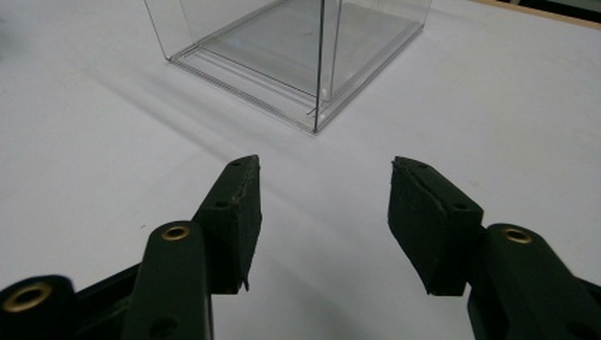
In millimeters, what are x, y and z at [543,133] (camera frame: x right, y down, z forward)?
(168, -26, 210)

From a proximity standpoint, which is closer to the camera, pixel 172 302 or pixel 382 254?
pixel 172 302

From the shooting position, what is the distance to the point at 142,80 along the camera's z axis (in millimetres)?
248

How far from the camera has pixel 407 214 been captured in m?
0.092

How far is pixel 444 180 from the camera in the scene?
0.282 feet

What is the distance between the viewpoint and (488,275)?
0.066m

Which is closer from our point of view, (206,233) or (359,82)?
(206,233)

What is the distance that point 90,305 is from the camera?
0.199 feet

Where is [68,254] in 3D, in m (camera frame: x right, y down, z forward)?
(-0.116, 0.042, 0.153)

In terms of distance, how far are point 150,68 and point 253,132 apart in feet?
0.400

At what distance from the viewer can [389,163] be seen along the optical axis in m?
0.192

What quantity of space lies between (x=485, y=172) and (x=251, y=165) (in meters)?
0.158

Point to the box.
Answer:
[298, 48]

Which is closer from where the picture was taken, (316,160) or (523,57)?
(316,160)

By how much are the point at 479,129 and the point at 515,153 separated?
27 mm

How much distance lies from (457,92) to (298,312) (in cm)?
20.3

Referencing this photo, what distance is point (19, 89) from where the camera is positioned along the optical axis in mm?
239

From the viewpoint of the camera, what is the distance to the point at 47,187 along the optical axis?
0.179m
